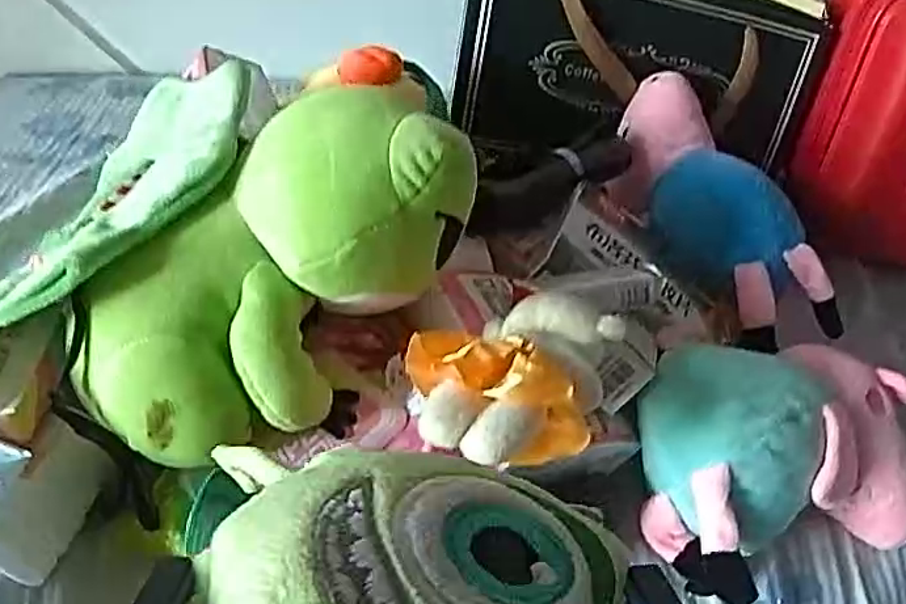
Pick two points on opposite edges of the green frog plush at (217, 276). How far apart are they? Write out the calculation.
Real span ≈ 20.0 cm
Edge pixels: (94, 416), (395, 77)
Span in the image = sqrt((395 - 94)^2 + (416 - 77)^2) = 453 px
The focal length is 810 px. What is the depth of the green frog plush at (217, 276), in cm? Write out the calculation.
Distance from the camera = focal length * real span / span in the image = 810 * 20.0 / 453 = 35.8 cm
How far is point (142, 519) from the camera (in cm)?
33.8
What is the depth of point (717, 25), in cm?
52.2
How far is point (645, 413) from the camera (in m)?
0.377
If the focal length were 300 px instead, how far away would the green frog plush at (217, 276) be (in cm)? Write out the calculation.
Distance from the camera = focal length * real span / span in the image = 300 * 20.0 / 453 = 13.2 cm
